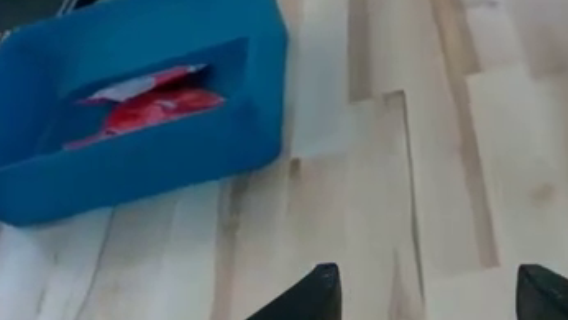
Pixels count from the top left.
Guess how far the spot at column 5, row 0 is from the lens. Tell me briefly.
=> Roughly 3330 mm.
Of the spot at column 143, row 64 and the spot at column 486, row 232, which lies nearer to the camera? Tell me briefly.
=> It looks like the spot at column 486, row 232 is nearer.
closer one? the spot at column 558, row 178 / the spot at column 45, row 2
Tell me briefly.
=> The spot at column 558, row 178.
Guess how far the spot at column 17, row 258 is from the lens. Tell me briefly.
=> 438 mm from the camera.
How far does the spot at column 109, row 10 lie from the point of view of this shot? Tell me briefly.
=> I'd estimate 511 mm.
